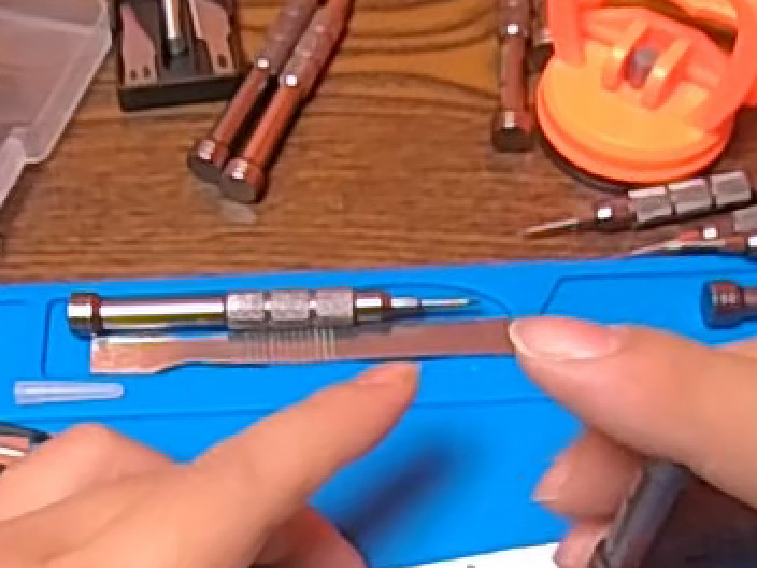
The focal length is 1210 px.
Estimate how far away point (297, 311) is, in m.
0.310
